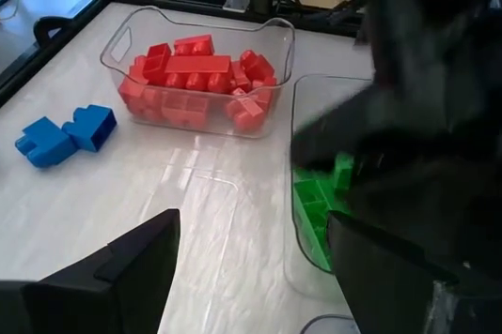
Before I pick it up, is the blue block near (45, 145) wider than 140 millimetres?
Answer:
No
Let me know the depth of the blue block near (45, 145). (in mm)
Answer:
About 410 millimetres
